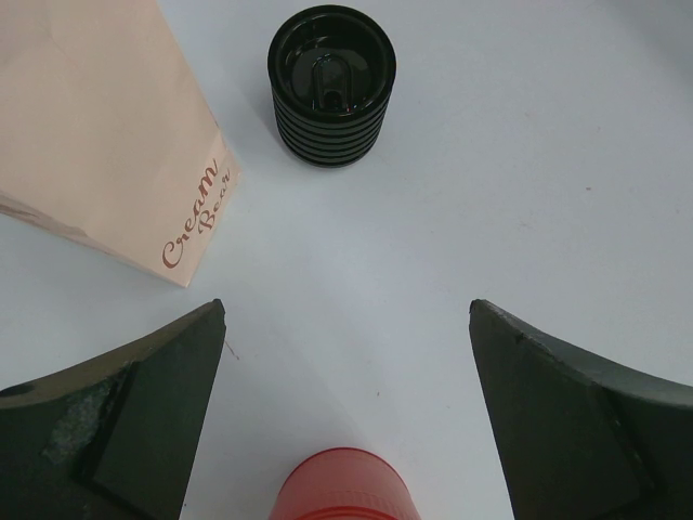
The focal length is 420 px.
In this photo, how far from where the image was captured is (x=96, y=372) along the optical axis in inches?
3.40

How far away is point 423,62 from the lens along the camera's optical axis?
1.299 ft

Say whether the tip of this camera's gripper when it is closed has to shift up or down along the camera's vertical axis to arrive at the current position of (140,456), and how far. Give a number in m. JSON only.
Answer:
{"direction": "down", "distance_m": 0.024}

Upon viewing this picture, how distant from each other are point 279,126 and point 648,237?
1.079 feet

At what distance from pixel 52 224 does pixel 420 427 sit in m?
0.277

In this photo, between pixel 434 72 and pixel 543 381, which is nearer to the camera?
pixel 543 381

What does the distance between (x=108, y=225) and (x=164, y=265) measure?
7.5cm

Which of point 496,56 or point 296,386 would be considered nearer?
point 296,386

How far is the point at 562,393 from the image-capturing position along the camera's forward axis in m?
0.085

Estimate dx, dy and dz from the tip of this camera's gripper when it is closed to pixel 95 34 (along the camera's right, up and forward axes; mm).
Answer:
(-101, 110, 20)

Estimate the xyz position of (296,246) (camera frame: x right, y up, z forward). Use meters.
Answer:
(-0.045, 0.014, 0.356)

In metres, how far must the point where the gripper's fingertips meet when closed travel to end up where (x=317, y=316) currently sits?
0.198

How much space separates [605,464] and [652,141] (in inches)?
16.45

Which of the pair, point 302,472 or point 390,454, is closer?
point 302,472

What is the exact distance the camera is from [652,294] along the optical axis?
0.355m

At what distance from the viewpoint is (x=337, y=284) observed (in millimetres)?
350

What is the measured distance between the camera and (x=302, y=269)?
0.352m

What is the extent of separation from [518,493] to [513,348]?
3.7 cm

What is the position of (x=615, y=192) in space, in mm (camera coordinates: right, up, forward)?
(236, 63, 374)

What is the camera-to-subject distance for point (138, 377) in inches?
3.51

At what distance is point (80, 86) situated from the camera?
172 millimetres

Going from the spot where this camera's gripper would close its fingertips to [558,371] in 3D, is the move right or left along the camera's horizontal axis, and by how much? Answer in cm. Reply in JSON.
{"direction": "right", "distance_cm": 4.5}

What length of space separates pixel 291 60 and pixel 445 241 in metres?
0.187

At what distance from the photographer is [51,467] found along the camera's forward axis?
64 mm

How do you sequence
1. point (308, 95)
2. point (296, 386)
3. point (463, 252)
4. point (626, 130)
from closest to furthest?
point (308, 95) → point (296, 386) → point (463, 252) → point (626, 130)

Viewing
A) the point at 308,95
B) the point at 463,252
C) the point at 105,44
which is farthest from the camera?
the point at 463,252

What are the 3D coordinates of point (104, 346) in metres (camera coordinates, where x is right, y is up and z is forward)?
(-0.196, -0.066, 0.335)
